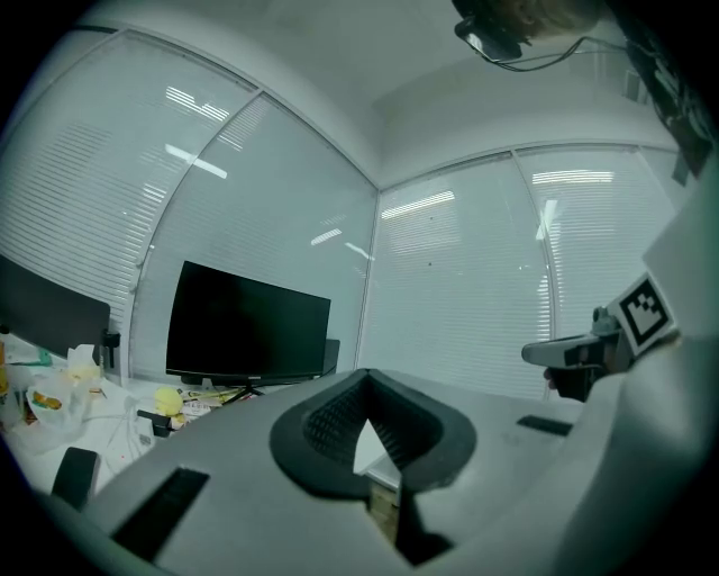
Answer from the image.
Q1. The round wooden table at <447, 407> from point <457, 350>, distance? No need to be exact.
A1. not in this picture

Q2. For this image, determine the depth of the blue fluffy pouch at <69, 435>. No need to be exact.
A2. blue fluffy pouch not found

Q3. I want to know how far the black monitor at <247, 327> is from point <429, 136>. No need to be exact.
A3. 2122 millimetres

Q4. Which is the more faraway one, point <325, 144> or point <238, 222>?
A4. point <325, 144>

